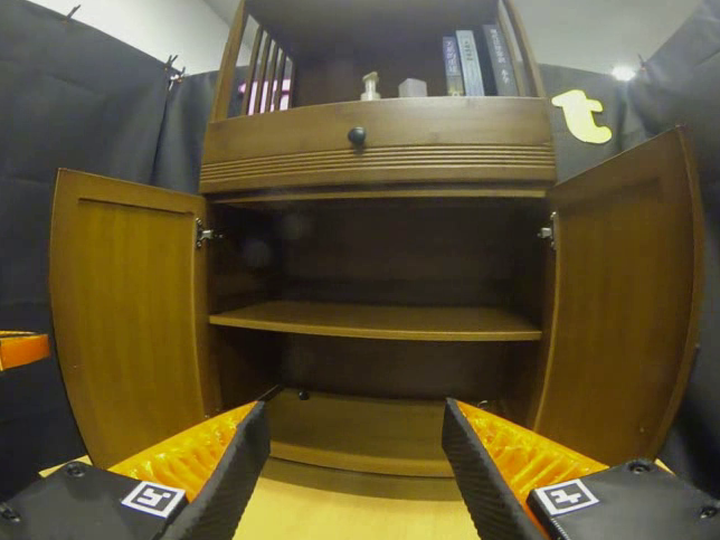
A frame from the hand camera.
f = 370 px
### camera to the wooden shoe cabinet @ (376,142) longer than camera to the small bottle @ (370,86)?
No

